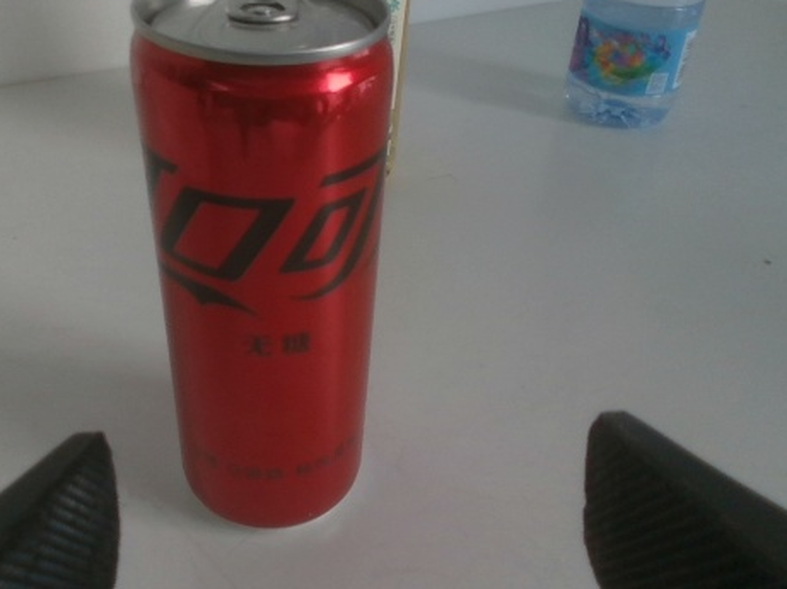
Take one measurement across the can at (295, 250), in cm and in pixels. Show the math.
Physical size ≈ 5.1 cm
Edge pixels: (156, 250), (376, 250)
Size in pixels = 376 - 156 = 220 px
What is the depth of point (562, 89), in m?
0.53
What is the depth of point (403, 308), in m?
0.33
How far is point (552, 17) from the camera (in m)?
0.66
